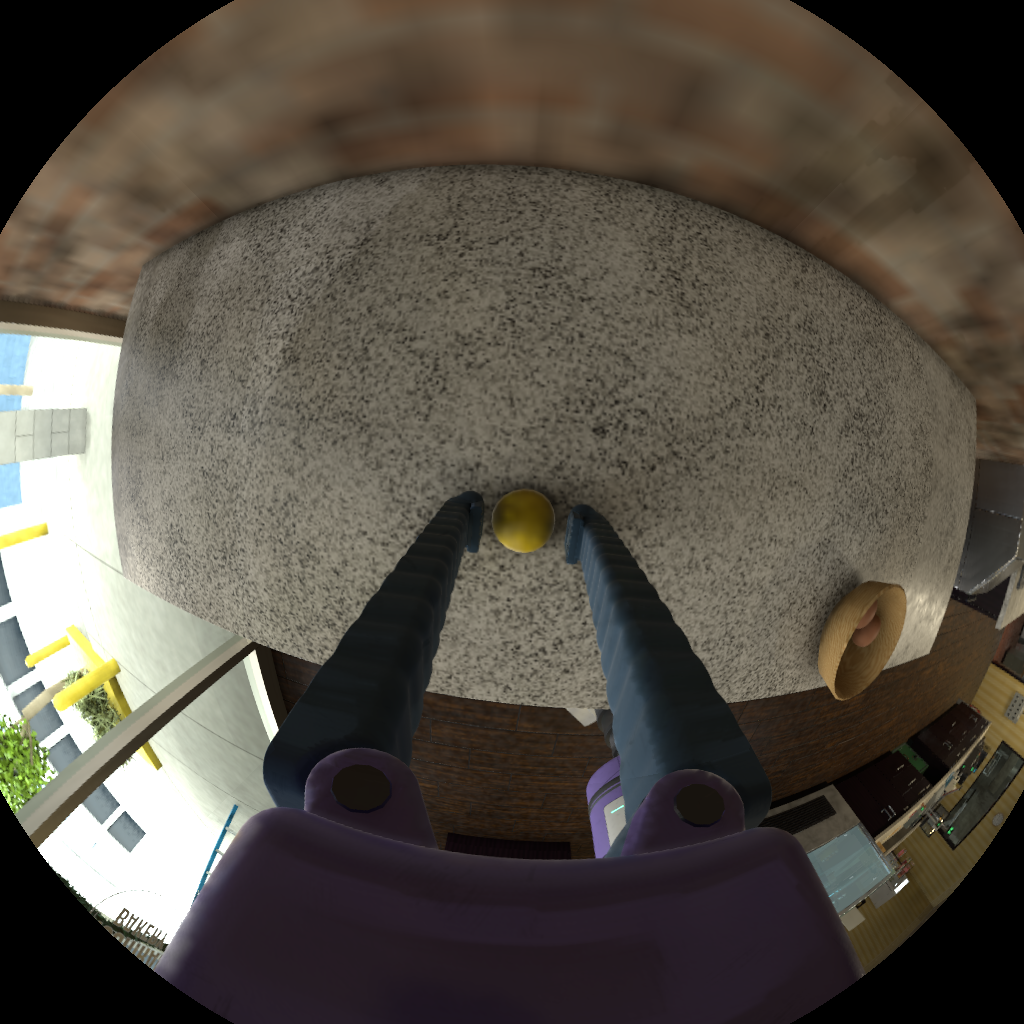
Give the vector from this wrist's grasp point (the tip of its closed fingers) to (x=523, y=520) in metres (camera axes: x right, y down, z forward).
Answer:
(-0.002, -0.005, -0.007)

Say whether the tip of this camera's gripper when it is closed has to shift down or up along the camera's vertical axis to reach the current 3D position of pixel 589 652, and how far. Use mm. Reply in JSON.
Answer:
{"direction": "down", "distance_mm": 139}

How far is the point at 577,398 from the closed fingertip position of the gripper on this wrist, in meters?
0.13

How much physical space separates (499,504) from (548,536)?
52 millimetres

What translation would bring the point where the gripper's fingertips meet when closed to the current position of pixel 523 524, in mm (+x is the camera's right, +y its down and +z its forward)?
(-2, -2, -7)

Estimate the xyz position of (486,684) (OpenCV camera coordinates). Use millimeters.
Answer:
(-29, 194, 363)

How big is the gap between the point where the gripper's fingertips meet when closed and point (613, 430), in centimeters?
12.1

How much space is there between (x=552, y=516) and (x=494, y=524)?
2.04 inches

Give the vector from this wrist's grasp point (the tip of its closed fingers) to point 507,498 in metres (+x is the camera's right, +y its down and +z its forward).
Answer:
(-0.015, -0.024, 0.006)

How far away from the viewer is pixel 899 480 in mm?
295

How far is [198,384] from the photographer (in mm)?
312

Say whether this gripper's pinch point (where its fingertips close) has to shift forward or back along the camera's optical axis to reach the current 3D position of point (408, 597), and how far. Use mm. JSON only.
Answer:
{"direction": "back", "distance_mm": 190}

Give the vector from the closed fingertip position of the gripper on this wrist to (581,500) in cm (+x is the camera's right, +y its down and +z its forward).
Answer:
(5.3, -2.3, 2.0)

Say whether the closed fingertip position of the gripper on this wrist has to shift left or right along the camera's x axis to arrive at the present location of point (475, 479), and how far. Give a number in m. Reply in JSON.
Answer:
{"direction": "left", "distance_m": 0.045}

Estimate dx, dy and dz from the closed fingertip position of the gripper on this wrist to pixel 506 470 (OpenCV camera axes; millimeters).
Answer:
(-16, -50, 17)

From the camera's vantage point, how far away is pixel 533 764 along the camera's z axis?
1469 millimetres

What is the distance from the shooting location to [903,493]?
0.977 feet

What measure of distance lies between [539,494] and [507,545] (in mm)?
54

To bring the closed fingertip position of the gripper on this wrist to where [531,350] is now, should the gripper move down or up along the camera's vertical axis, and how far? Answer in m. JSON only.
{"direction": "up", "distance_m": 0.161}

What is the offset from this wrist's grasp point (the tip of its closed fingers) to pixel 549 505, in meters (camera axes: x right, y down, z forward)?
(0.022, -0.018, 0.006)
